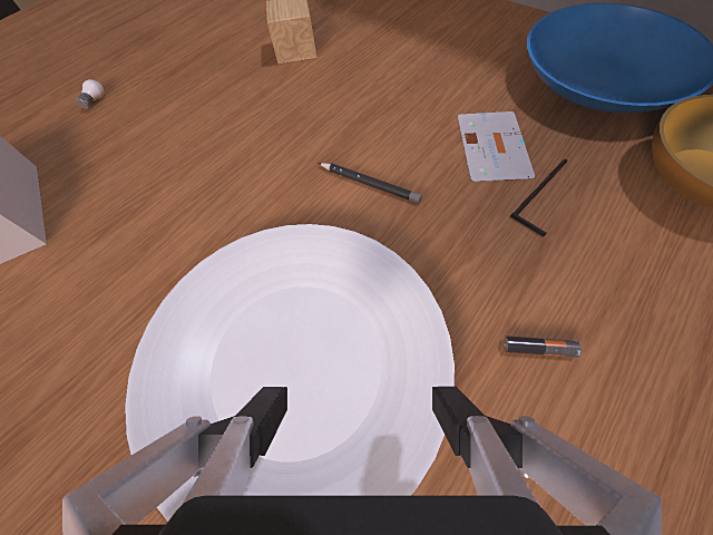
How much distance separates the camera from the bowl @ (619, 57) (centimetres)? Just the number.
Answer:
36.5
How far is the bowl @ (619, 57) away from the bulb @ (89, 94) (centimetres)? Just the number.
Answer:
56.2
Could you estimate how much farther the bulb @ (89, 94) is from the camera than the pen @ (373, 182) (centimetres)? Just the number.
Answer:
7.8
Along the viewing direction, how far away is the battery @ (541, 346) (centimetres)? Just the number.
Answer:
22.2
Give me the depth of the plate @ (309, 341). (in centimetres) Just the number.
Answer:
24.0
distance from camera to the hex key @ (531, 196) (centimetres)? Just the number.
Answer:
28.7
